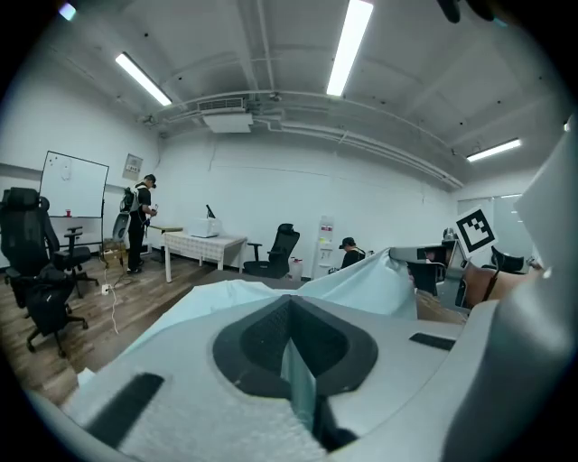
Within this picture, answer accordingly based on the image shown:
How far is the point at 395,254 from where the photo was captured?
0.711ft

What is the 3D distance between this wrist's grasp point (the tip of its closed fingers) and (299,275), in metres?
2.29

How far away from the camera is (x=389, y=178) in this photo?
102.15 inches

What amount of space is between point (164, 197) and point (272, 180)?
105.36 inches

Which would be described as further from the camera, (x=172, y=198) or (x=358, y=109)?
(x=172, y=198)

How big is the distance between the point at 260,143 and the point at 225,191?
50.27 inches

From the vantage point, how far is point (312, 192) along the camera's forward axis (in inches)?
102.85

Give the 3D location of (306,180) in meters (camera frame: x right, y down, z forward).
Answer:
(0.351, -0.941, 2.609)

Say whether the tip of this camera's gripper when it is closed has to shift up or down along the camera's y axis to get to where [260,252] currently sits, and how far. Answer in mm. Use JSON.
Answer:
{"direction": "down", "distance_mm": 420}

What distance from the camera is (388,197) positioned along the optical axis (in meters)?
2.60

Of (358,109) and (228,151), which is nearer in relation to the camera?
(358,109)

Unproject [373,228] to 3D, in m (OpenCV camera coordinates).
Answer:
(1.796, 0.012, 2.629)

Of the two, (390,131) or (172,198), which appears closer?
(390,131)

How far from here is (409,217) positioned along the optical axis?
8.564 feet

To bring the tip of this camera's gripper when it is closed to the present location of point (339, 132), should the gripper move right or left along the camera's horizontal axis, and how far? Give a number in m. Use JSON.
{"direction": "right", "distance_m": 0.850}

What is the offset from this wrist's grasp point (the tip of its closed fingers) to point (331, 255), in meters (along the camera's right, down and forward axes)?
(0.776, 0.452, 2.287)

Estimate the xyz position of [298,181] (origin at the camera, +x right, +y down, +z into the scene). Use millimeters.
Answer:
(189, -919, 2609)

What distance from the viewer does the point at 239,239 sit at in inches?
87.21

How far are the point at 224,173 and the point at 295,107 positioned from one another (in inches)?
74.58

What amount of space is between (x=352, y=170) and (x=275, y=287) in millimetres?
2844

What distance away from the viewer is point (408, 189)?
8.493ft

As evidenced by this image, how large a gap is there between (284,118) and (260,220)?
1.99m

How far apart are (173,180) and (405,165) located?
564.6 cm

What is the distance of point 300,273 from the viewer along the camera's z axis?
227.3 cm

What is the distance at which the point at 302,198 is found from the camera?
2614 mm
